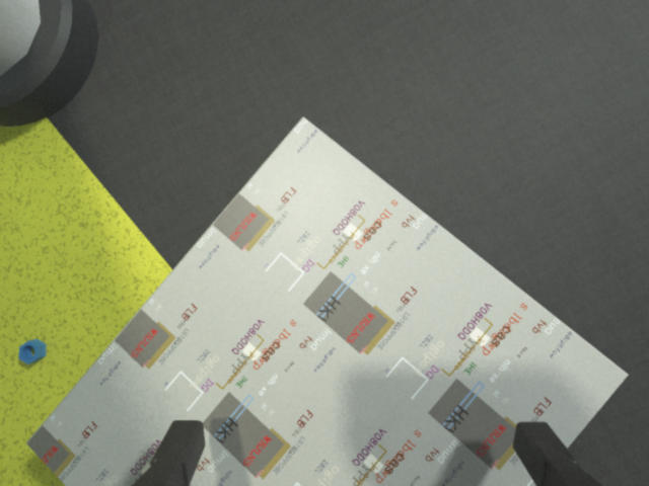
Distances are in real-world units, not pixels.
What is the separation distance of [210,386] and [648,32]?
24.6cm

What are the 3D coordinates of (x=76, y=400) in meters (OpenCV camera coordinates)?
(-0.096, 0.061, 0.138)

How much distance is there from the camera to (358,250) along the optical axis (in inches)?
5.28

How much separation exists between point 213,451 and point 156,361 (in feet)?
0.13

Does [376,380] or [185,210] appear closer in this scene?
[376,380]

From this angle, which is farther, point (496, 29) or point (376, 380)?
point (496, 29)

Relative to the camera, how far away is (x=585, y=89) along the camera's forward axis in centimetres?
16.5

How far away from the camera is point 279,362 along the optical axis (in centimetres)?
13.3

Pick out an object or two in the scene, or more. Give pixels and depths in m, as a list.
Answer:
- nut [27,353]: 0.174 m
- box [329,348]: 0.132 m

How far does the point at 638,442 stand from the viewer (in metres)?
0.15

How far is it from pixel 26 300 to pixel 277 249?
14.0cm

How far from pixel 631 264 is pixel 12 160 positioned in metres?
0.30

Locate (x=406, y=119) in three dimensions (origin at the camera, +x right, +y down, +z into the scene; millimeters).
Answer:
(39, -59, 171)

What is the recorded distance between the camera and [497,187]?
16.5 centimetres

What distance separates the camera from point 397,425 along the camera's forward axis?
12.8 cm

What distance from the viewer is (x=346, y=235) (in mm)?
135

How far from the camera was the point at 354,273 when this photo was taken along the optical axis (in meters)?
0.13

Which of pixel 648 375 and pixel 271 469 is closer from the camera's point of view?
pixel 271 469
